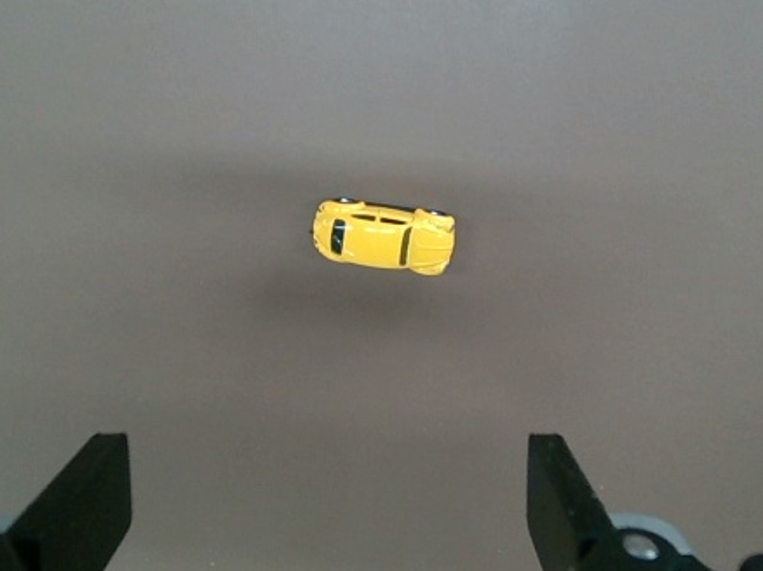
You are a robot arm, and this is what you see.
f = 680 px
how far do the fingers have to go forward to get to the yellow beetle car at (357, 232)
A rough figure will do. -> 0.32 m
